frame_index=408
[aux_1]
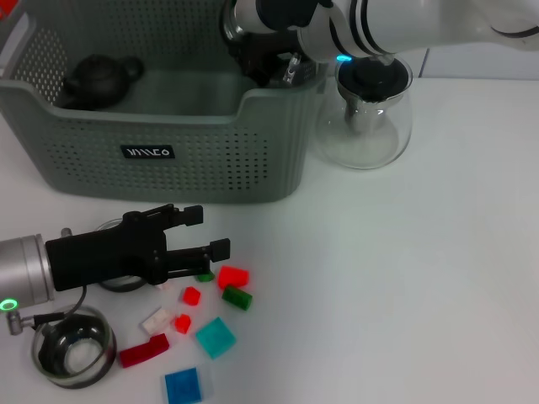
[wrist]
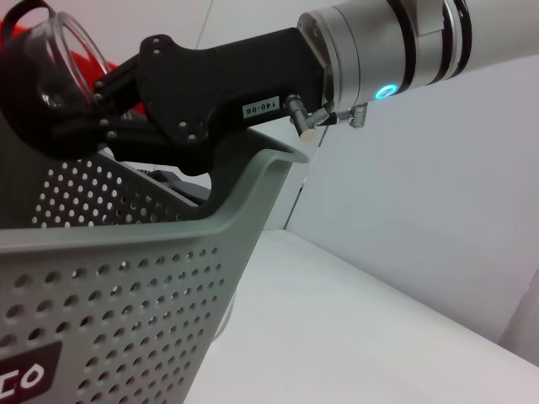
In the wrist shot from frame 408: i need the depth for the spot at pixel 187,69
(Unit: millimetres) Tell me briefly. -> I'd say 258 millimeters.
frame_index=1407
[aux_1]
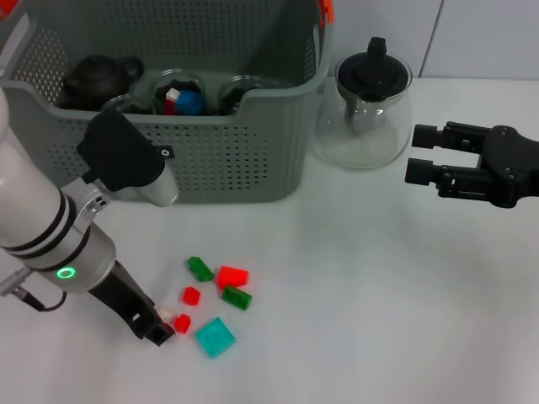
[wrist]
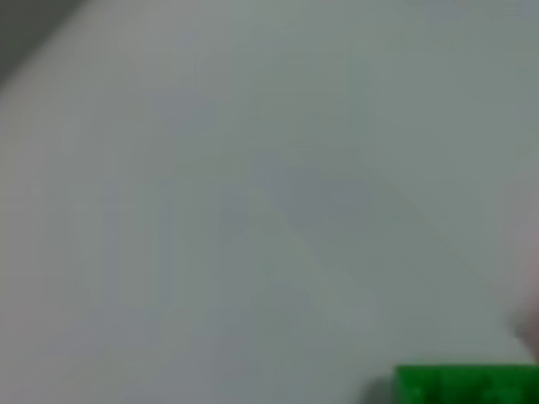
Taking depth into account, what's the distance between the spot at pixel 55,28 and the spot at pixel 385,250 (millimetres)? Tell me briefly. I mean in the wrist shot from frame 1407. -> Just about 64 millimeters.
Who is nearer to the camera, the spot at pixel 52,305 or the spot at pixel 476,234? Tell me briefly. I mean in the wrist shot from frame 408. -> It's the spot at pixel 52,305.
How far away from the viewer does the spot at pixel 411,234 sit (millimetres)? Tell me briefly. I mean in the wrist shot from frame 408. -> The depth is 839 millimeters.
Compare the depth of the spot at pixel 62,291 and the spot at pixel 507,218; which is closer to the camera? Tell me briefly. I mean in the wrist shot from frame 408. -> the spot at pixel 62,291
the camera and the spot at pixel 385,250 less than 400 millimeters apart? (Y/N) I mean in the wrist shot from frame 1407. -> Y
